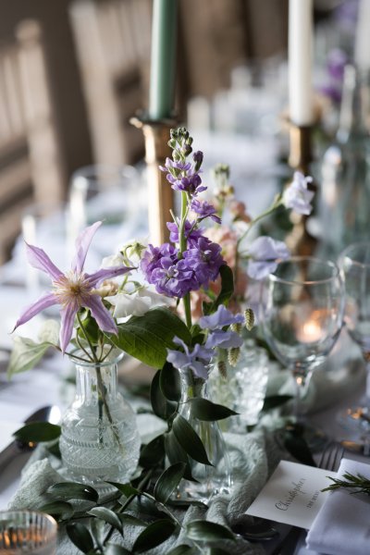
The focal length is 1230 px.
* **nearer the camera, the place card or the brass candlestick holder at 302,166:** the place card
* **the place card at 292,494–the lavender clematis flower at 72,288 distance:** 0.26 meters
* **camera depth of the glass bud vase at 99,427:** 1.08 meters
* **est. distance the wine glass at 302,315 to the glass bud vase at 99,427:** 0.25 meters
* **viewer distance to point 361,187:** 1.64 meters
